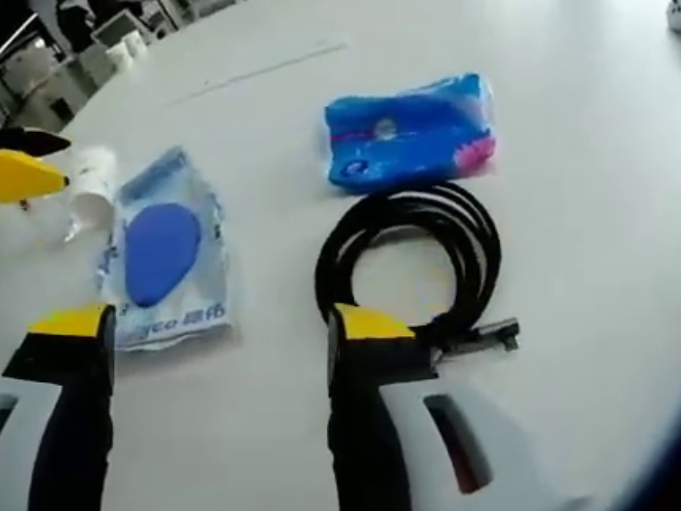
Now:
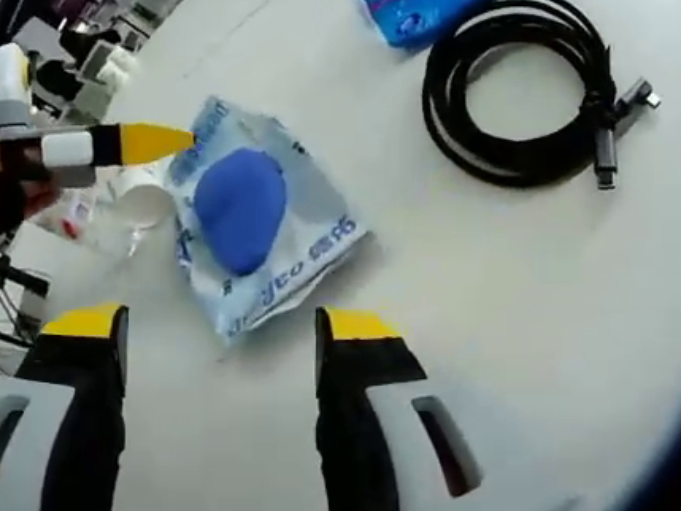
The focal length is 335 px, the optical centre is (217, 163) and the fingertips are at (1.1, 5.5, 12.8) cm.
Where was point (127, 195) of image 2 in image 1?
[77, 197]
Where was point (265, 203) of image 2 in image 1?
[176, 260]
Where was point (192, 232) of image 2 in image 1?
[118, 251]
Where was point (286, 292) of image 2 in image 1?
[156, 337]
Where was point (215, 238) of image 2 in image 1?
[129, 266]
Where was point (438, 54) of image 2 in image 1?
[357, 212]
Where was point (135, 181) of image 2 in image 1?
[88, 188]
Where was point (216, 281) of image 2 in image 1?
[118, 300]
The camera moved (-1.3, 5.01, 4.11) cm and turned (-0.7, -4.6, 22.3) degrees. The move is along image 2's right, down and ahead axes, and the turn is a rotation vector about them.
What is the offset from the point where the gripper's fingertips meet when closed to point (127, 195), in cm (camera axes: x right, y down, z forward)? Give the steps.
Same point in image 1: (77, 197)
Lens distortion: too large to triangulate
Depth by eye ≈ 31.2 cm
Right of the camera ≈ -8.6 cm
Down from the camera ≈ 3.1 cm
From the fingertips = (right, down, depth) - fingertips = (-8.6, 3.1, 31.2) - (1.1, 5.5, 12.8) = (-9.7, -2.4, 18.4) cm
Is that point where the fingertips would close? no
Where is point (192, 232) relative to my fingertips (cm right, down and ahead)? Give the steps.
Same point in image 1: (118, 251)
Lens distortion: too large to triangulate
Depth by eye ≈ 26.9 cm
Right of the camera = (x - centre x) * depth / focal length = (192 - 217) * 26.9 / 335 = -2.0 cm
Down from the camera = (y - centre y) * depth / focal length = (232 - 163) * 26.9 / 335 = 5.5 cm
From the fingertips = (right, down, depth) - fingertips = (-2.0, 5.5, 26.9) - (1.1, 5.5, 12.8) = (-3.1, 0.0, 14.1) cm
Is that point where the fingertips would close? no
